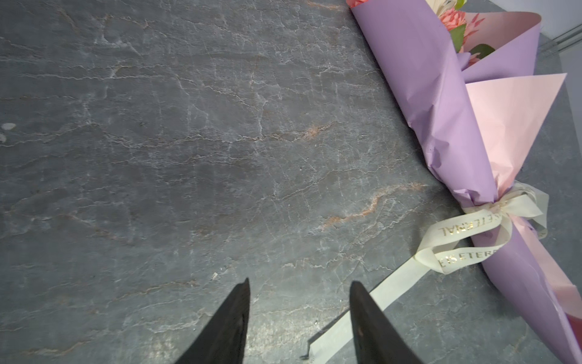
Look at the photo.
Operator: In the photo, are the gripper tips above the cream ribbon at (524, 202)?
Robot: No.
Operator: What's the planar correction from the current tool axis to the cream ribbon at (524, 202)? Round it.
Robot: Right 29 cm, down 5 cm.
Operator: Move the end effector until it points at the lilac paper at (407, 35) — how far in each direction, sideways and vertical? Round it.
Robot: Right 14 cm, up 12 cm.
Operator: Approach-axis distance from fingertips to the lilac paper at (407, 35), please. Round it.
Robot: 22 cm.
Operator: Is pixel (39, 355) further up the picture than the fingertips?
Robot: No.
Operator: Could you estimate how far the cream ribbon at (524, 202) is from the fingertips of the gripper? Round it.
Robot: 33 cm.
